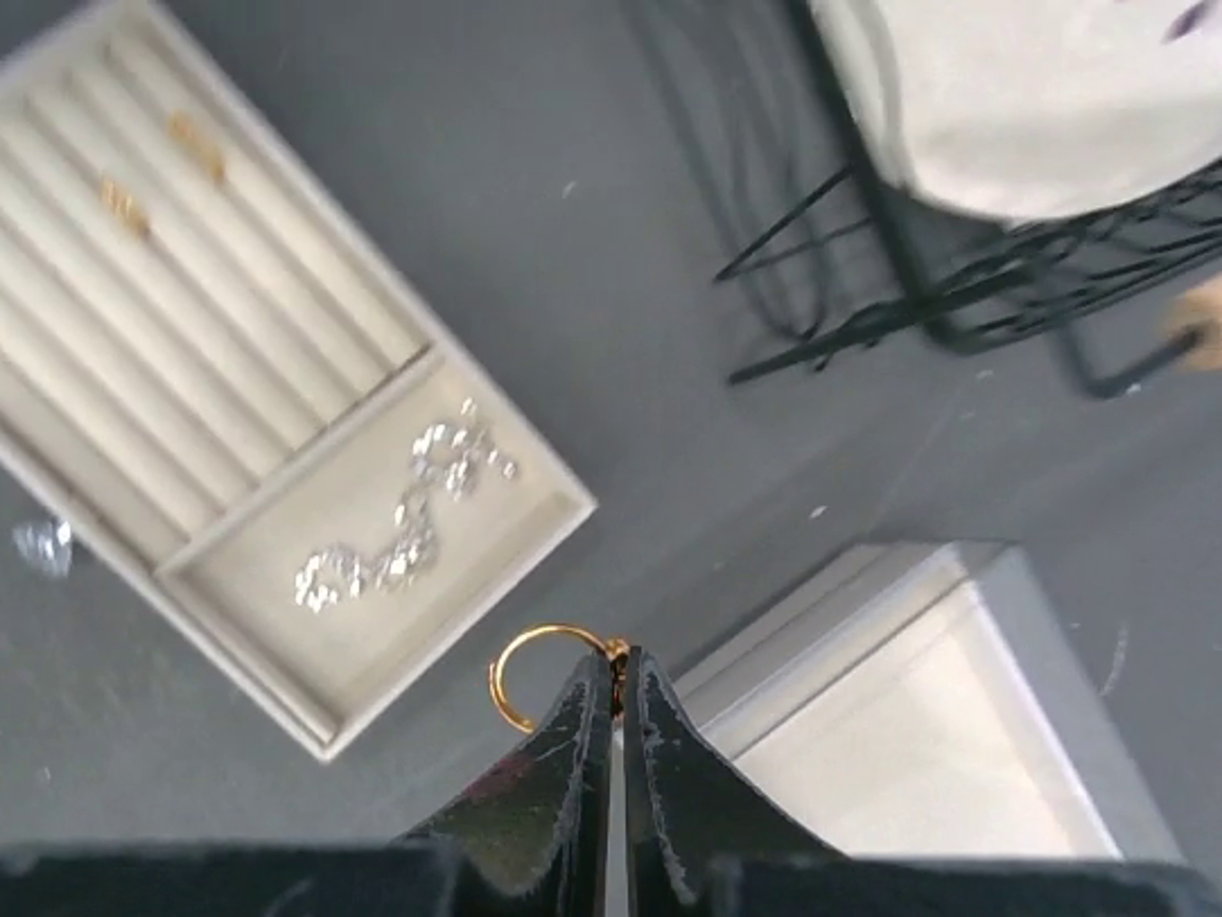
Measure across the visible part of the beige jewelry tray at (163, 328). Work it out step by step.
Real size ~ 13.6 cm
Opposite edges: (50, 507), (360, 234)
Size in the image = sqrt((360 - 50)**2 + (507 - 234)**2) = 413 px
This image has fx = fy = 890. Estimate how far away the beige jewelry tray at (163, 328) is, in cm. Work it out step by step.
Distance from the camera = focal length * real size / size in the image = 890 * 13.6 / 413 = 29.3 cm
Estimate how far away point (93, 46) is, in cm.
28.5
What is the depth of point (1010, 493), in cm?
41.6
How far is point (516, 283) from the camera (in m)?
0.347
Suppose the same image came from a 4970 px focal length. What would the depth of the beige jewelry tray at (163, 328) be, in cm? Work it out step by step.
Distance from the camera = focal length * real size / size in the image = 4970 * 13.6 / 413 = 163.7 cm
